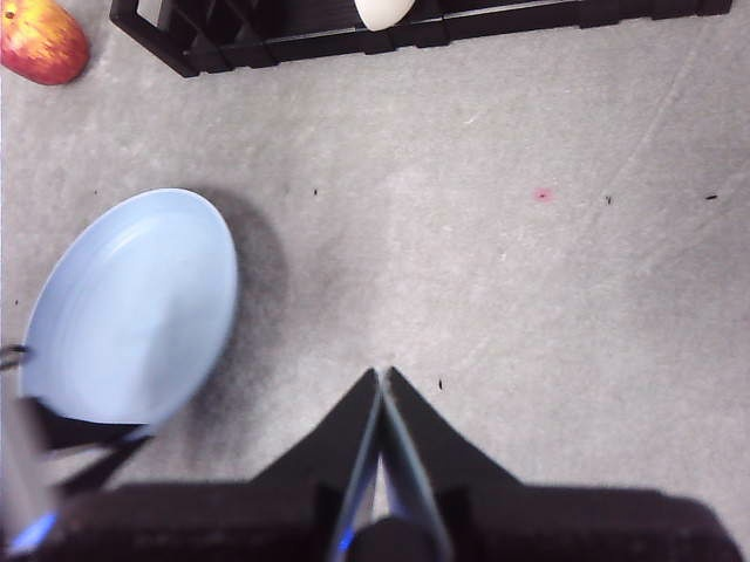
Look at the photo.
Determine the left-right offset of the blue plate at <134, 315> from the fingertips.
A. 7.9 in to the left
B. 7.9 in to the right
A. 7.9 in to the left
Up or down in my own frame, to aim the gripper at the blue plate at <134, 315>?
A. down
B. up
A. down
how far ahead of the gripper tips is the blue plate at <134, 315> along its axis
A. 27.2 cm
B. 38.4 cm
A. 27.2 cm
